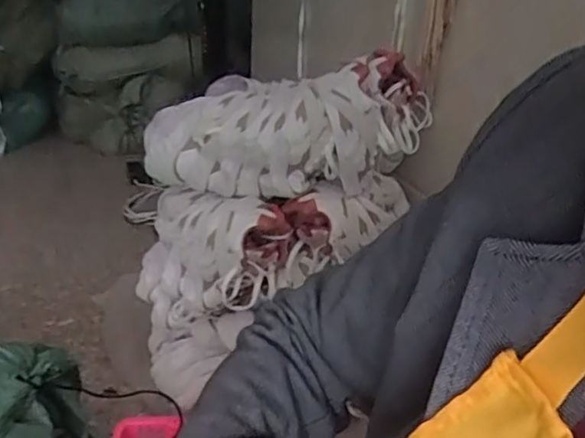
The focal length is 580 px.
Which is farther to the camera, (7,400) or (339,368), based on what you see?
(7,400)

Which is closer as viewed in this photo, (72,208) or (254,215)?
(254,215)

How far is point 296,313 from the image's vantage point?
39.3cm

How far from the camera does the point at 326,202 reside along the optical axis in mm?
766

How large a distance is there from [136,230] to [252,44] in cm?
43.6

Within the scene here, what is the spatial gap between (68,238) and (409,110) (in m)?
0.728

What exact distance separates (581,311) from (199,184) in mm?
628

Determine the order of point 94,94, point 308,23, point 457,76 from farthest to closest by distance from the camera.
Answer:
point 308,23 > point 94,94 > point 457,76

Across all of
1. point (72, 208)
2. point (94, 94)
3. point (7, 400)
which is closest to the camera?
point (7, 400)

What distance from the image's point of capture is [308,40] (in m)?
1.041

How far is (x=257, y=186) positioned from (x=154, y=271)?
0.957 ft

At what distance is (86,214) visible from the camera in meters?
1.183

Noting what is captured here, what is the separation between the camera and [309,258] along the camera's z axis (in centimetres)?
83.0

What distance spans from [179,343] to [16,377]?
0.278 meters

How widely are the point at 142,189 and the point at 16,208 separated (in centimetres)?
24.5

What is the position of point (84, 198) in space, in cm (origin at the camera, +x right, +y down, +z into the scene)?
(-42.2, -4.1, 117.1)

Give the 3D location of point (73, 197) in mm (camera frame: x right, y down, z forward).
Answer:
(-441, -44, 1164)

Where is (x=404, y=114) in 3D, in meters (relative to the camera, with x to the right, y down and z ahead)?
(0.153, -0.143, 0.787)

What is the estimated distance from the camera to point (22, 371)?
746 millimetres

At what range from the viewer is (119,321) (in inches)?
40.20

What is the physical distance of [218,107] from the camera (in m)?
0.694

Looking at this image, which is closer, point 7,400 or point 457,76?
point 7,400

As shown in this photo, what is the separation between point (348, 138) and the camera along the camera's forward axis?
709 millimetres
